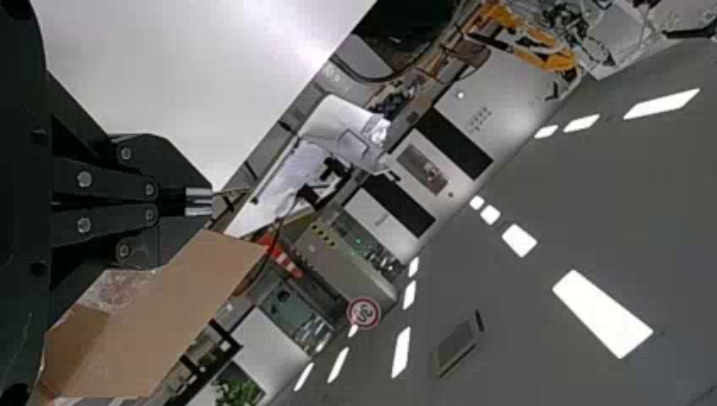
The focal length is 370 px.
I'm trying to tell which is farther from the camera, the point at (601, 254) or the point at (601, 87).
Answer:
the point at (601, 87)
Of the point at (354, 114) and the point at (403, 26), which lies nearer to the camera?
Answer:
the point at (403, 26)
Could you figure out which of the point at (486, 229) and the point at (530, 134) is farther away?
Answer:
the point at (530, 134)
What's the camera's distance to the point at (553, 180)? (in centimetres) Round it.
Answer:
588 cm
